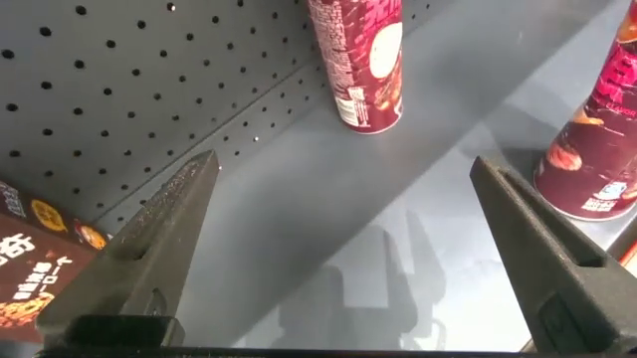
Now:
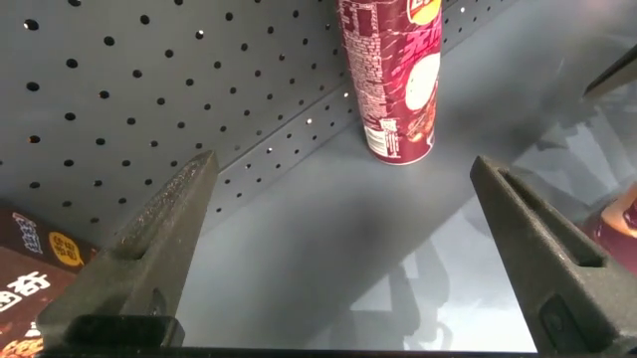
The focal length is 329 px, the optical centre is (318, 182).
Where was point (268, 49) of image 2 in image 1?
[239, 22]
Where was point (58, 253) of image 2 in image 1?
[41, 218]
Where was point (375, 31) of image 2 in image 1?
[336, 0]
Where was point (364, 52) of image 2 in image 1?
[328, 20]
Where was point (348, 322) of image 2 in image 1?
[323, 278]
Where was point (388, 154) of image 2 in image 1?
[359, 123]
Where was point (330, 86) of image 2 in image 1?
[302, 59]
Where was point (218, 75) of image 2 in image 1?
[190, 46]
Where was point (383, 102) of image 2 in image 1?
[349, 70]
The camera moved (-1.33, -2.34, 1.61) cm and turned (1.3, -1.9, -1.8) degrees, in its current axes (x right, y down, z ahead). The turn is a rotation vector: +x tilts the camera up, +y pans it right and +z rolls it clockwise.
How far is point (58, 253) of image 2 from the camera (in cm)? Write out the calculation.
In image 1: (41, 218)
Lens distortion: small
Corrected for the turn = (41, 218) rotated by (-1.3, 1.9, 1.8) degrees = (57, 216)
Parallax in y = 216 - 253 = -37 px
Pixels from centre = 216 - 182 = 34 px
Depth = (focal length · move down - pixels from centre · move ahead) / parallax = (329 · (-2.34) - 34 · 1.61) / (-37) = (-769.86 - 54.74) / (-37) = -824.6 / (-37) = 22.3 cm
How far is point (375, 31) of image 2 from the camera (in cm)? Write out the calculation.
In image 1: (336, 0)
Lens distortion: small
Corrected for the turn = (336, 0) rotated by (-1.3, 1.9, 1.8) degrees = (352, 10)
Parallax in x = 352 - 375 = -23 px
Pixels from centre = 352 - 318 = 34 px
Depth = (focal length · move right - pixels from centre · move ahead) / parallax = (329 · (-1.33) - 34 · 1.61) / (-23) = (-437.57 - 54.74) / (-23) = -492.31 / (-23) = 21.4 cm
